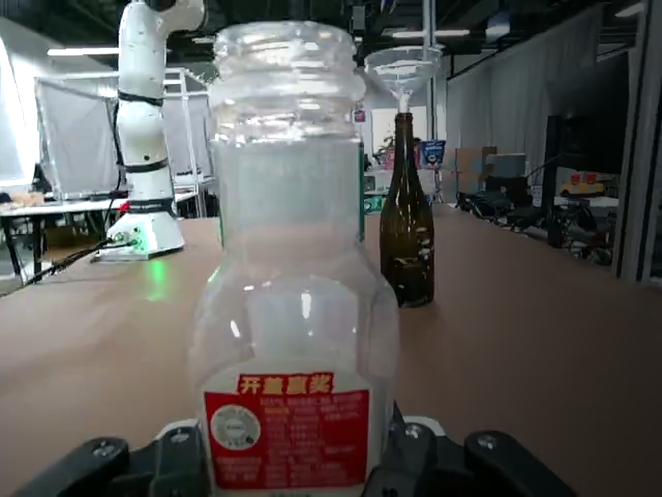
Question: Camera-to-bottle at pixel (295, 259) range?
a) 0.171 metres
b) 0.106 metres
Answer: b)

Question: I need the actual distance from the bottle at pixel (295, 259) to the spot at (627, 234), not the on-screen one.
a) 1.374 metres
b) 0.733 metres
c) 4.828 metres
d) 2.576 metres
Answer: b)

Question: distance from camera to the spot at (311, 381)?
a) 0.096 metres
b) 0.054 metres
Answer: a)

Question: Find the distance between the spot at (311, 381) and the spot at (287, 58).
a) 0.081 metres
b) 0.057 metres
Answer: a)

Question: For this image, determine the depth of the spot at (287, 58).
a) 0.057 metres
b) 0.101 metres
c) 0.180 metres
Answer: b)

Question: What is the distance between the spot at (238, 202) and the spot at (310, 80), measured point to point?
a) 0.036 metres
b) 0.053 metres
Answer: a)

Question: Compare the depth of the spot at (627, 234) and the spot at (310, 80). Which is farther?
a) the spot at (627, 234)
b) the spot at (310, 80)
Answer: a)

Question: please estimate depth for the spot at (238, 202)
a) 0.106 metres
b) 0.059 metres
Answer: a)

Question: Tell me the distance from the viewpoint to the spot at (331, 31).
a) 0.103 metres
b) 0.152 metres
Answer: a)

